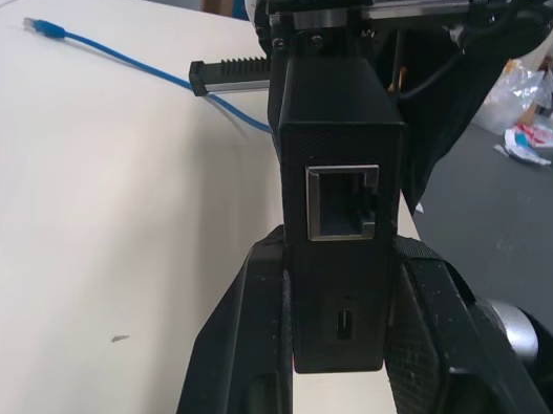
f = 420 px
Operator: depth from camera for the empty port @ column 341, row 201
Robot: 3.0 in
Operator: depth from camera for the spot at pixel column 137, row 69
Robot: 15.4 in
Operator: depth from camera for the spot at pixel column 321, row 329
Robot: 3.3 in
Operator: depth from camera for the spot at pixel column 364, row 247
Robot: 3.1 in
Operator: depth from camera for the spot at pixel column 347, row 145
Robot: 2.9 in
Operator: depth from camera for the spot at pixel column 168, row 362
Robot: 7.1 in
